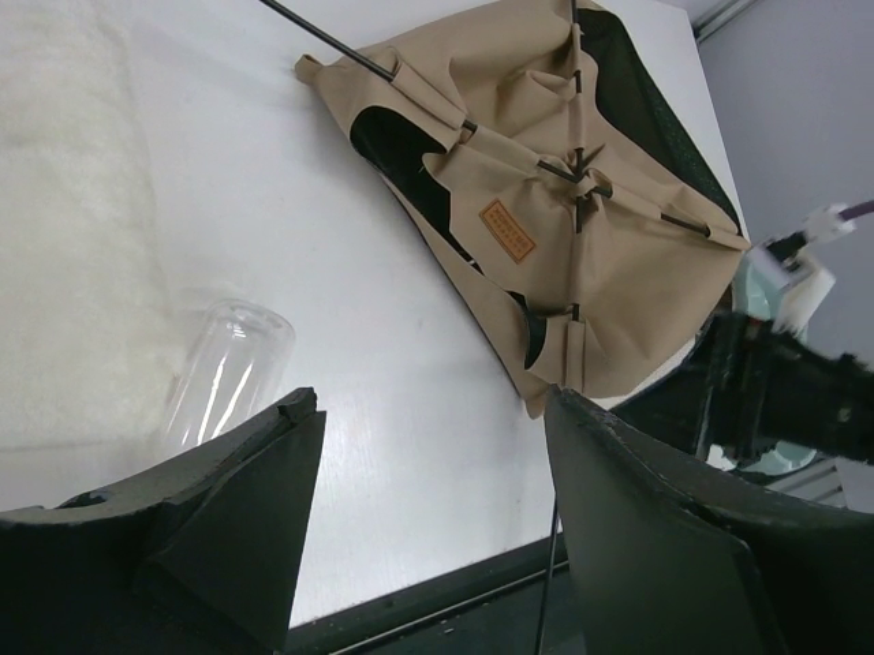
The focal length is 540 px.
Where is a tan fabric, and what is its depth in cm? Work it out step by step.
Pixel: (496, 64)
Opposite edges: (430, 25), (663, 362)
Span in the image = √((663 − 430)² + (362 − 25)²) = 410 px
Physical span ≈ 38.7 cm
Depth = focal length × physical span ÷ span in the image = 540 × 38.7 ÷ 410 = 51.0 cm
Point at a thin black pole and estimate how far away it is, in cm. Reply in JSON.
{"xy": [544, 601], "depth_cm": 51.6}
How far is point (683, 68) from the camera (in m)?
0.82
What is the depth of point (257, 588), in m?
0.10
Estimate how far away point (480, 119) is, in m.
0.58
